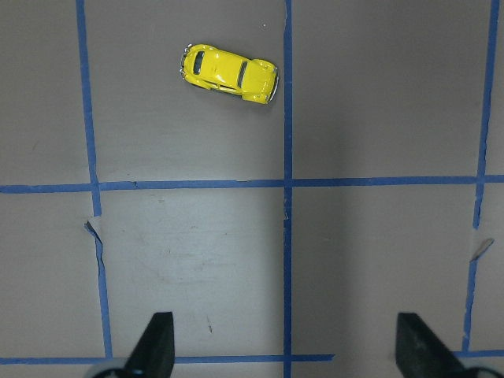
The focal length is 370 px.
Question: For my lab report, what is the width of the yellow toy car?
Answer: roughly 4.3 cm

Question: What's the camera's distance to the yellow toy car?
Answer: roughly 40.1 cm

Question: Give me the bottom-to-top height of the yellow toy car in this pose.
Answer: roughly 3.5 cm

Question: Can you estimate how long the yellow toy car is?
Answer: roughly 11.4 cm

